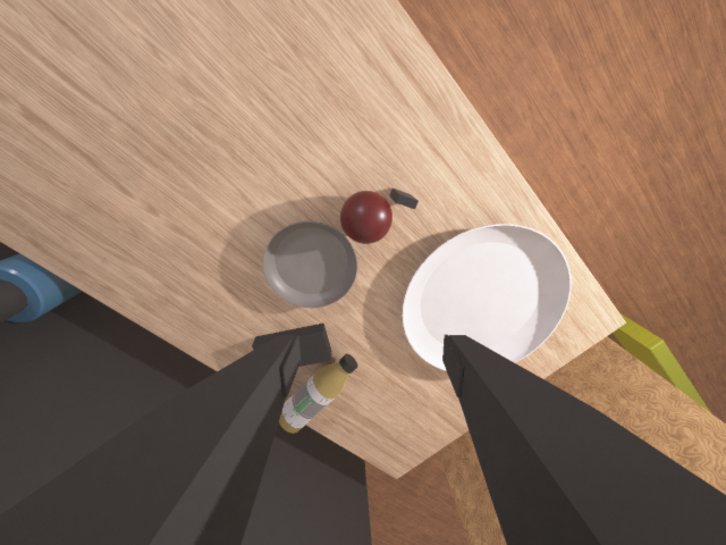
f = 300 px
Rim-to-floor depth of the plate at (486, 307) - 2.3 centimetres
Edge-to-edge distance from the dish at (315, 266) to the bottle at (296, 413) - 10.0 centimetres
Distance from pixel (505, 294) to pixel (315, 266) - 31.4 centimetres
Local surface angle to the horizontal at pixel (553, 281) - 25°
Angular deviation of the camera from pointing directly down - 24°
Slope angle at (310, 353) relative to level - 0°
